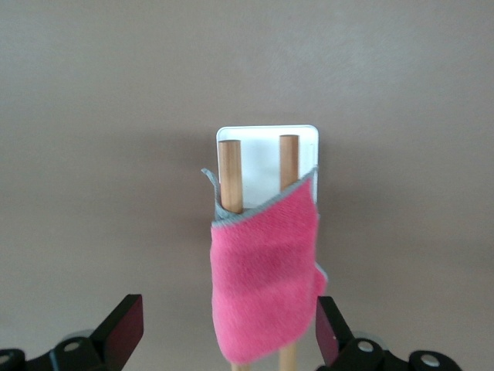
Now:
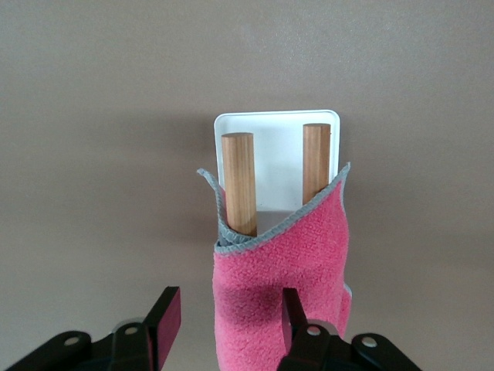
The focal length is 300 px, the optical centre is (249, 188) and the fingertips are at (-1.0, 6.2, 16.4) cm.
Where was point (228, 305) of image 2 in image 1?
[220, 266]
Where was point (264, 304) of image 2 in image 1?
[247, 266]
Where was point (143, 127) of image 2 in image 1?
[159, 137]
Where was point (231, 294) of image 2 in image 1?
[222, 257]
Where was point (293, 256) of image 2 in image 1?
[269, 230]
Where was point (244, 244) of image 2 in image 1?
[232, 219]
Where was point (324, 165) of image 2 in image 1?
[295, 165]
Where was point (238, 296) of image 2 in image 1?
[227, 258]
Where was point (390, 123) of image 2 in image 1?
[359, 136]
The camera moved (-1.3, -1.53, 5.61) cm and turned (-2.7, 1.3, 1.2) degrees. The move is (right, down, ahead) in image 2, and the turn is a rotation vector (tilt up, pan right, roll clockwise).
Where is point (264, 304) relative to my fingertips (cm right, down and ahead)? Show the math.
Same point in image 1: (247, 266)
Lens distortion: small
With the camera's turn undone = (247, 266) rotated by (2.7, -1.3, -1.2) degrees = (242, 251)
Shift in y = 251 − 304 = -53 px
Pixels from centre = 251 − 188 = 63 px
Depth = (focal length × move down − pixels from centre × move ahead) / shift = (300 × (-1.53) − 63 × 5.61) / (-53) = (-459 − 353.43) / (-53) = -812.43 / (-53) = 15.3 cm
Right of the camera = (x − centre x) × depth / focal length = (264 − 249) × 15.3 / 300 = 0.8 cm
Down from the camera = (y − centre y) × depth / focal length = (304 − 188) × 15.3 / 300 = 5.9 cm
From the fingertips = (right, down, depth) − fingertips = (0.8, 5.9, 15.3) − (-1.0, 6.2, 16.4) = (1.8, -0.3, -1.1) cm
Between the fingers? yes
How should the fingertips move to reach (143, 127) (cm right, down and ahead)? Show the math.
Same point in image 1: (159, 137)
Lens distortion: small
With the camera's turn undone = (159, 137) rotated by (2.7, -1.3, -1.2) degrees = (149, 124)
Shift in x = 149 − 143 = 6 px, too small to triangulate
Estimated depth ≈ 26.9 cm
Right of the camera = (x − centre x) × depth / focal length = (143 − 249) × 26.9 / 300 = -9.5 cm
Down from the camera = (y − centre y) × depth / focal length = (127 − 188) × 26.9 / 300 = -5.5 cm
From the fingertips = (right, down, depth) − fingertips = (-9.5, -5.5, 26.9) − (-1.0, 6.2, 16.4) = (-8.5, -11.7, 10.5) cm
Between the fingers? no
